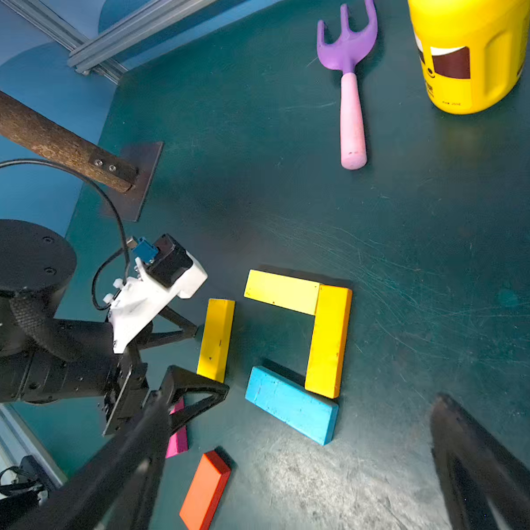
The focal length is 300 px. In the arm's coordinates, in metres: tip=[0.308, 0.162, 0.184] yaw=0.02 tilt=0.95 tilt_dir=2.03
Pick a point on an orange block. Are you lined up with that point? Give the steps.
Orange block: pixel (212, 471)
Spot straight below the gripper: (406, 397)
Error right in the picture ≈ -0.190 m
Error up in the picture ≈ -0.069 m
Picture right, in the arm's axes = (cos(yaw), sin(yaw)) = (cos(0.02), sin(0.02)) = (1.000, 0.020)
Picture up, in the arm's axes = (-sin(yaw), cos(yaw)) = (-0.020, 1.000)
Move = error right × picture right + error up × picture up = -0.190 × (1.000, 0.020) + (-0.069) × (-0.020, 1.000) = (-0.189, -0.073) m
New position = tip + move = (0.308, 0.162) + (-0.189, -0.073) = (0.119, 0.089) m
Length of the move = √((-0.189)² + (-0.073)²) = 0.203 m
Lined up (within 0.02 m)? 0.203 ≥ 0.02, so no
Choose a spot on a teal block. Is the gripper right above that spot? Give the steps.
Teal block: pixel (303, 409)
Spot straight below the gripper: (406, 397)
Error right in the picture ≈ -0.085 m
Error up in the picture ≈ -0.012 m
Picture right, in the arm's axes = (cos(yaw), sin(yaw)) = (cos(0.02), sin(0.02)) = (1.000, 0.020)
Picture up, in the arm's axes = (-sin(yaw), cos(yaw)) = (-0.020, 1.000)
Move = error right × picture right + error up × picture up = -0.085 × (1.000, 0.020) + (-0.012) × (-0.020, 1.000) = (-0.085, -0.014) m
New position = tip + move = (0.308, 0.162) + (-0.085, -0.014) = (0.223, 0.148) m
Length of the move = √((-0.085)² + (-0.014)²) = 0.086 m
Lined up (within 0.02 m)? 0.086 ≥ 0.02, so no
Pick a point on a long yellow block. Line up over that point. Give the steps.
Long yellow block: pixel (291, 293)
Spot straight below the gripper: (406, 397)
Error right in the picture ≈ -0.097 m
Error up in the picture ≈ 0.087 m
Picture right, in the arm's axes = (cos(yaw), sin(yaw)) = (cos(0.02), sin(0.02)) = (1.000, 0.020)
Picture up, in the arm's axes = (-sin(yaw), cos(yaw)) = (-0.020, 1.000)
Move = error right × picture right + error up × picture up = -0.097 × (1.000, 0.020) + 0.087 × (-0.020, 1.000) = (-0.099, 0.085) m
New position = tip + move = (0.308, 0.162) + (-0.099, 0.085) = (0.209, 0.247) m
Length of the move = √((-0.099)² + 0.085²) = 0.130 m
Already lined up (within 0.02 m)? 0.130 ≥ 0.02, so no
